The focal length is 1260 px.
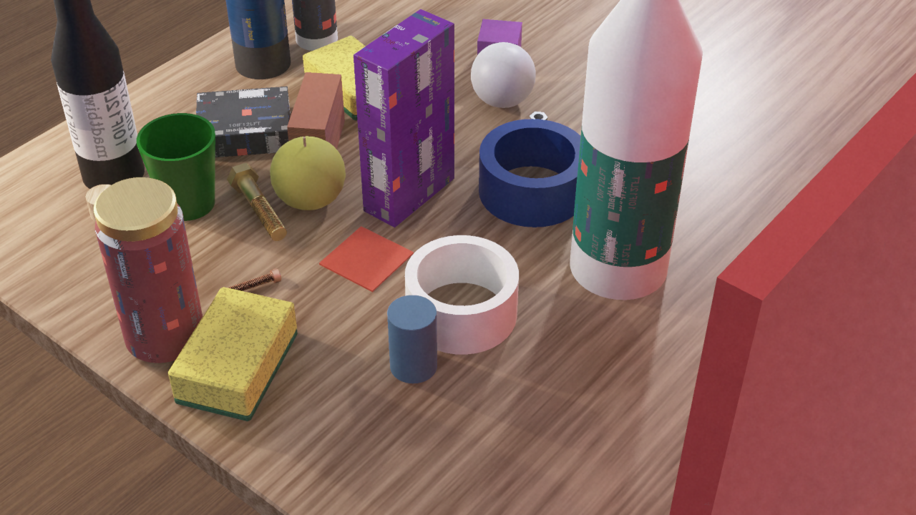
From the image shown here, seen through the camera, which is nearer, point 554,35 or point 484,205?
point 484,205

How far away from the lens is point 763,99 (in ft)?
4.331

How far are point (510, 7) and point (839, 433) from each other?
0.821 metres

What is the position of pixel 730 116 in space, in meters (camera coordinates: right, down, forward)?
(0.281, -0.145, 1.297)

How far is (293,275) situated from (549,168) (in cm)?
28.0

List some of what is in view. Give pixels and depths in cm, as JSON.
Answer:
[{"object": "ball", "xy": [503, 75], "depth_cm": 126.0}]

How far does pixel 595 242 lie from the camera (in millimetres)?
1071

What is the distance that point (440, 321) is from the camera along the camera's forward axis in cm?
103.4

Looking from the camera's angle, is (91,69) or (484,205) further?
(484,205)

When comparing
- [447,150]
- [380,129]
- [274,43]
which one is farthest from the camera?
[274,43]

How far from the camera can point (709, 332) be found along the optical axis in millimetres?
508

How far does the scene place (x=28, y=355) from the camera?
2269 mm

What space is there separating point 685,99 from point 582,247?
0.177 meters

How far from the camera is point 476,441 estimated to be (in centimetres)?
99.0

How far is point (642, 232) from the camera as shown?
41.33 inches

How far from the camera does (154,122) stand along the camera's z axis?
1.158m

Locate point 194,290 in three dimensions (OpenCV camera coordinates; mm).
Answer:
(-215, 27, 1025)

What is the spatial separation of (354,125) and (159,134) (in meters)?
0.209
